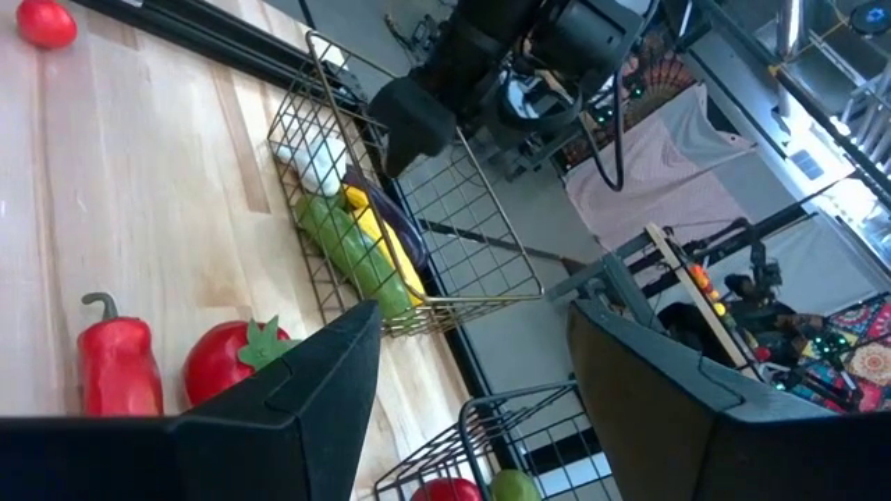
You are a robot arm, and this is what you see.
Along the line the hand is pointing, how far ahead of the fingertips does the tomato near (48, 27) lie? A rough figure will do.
approximately 267 millimetres
Along the line the hand is pointing, how far ahead of the fingertips does the long red pepper lie? A rough figure will do.
approximately 100 millimetres
In the wrist camera image, what side-to-side and up-down translation aligns the tool tip with the tomato near (48, 27)? A rough figure will do.
298 millimetres to the left, then 90 millimetres up
In the wrist view, how should the gripper be shifted to sit in line with the long red pepper? A rough figure will do.
179 millimetres to the left, then 85 millimetres down
